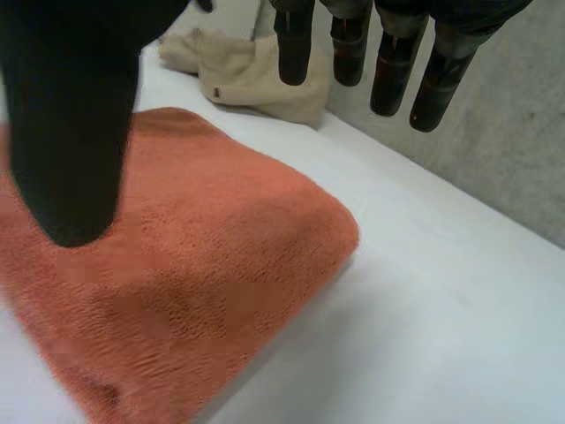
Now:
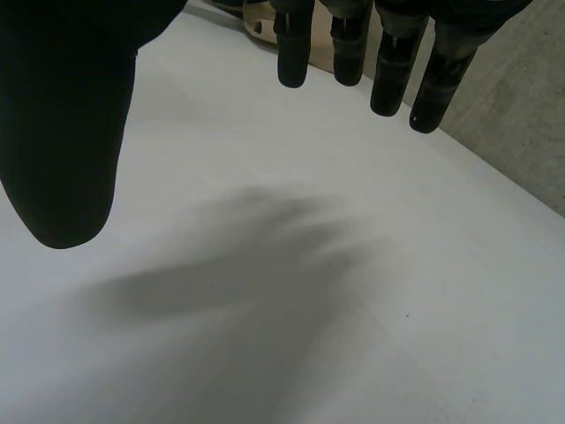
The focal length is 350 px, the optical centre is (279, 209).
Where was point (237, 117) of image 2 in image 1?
hidden
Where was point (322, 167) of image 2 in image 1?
hidden
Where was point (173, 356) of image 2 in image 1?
out of view
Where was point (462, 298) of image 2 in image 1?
[443, 386]
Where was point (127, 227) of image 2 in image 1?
[39, 384]
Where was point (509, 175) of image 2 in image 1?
[492, 204]
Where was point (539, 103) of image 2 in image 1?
[509, 131]
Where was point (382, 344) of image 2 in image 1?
out of view
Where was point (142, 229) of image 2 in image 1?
[58, 382]
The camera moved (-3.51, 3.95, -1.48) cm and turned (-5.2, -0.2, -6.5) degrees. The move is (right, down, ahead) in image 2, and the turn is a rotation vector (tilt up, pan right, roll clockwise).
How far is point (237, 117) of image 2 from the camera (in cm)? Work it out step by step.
Same point in image 1: hidden, so can't triangulate
Estimated depth ≈ 30.4 cm
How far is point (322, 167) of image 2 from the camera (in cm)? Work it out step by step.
Same point in image 1: hidden, so can't triangulate
Estimated depth ≈ 29.8 cm
